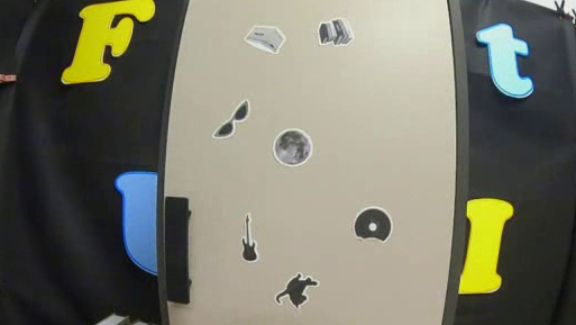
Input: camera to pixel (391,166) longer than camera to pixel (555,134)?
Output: No
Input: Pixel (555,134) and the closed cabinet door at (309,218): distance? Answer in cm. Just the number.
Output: 84.0
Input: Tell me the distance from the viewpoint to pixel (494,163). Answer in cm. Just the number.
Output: 79.9
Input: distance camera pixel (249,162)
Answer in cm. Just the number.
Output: 41.9
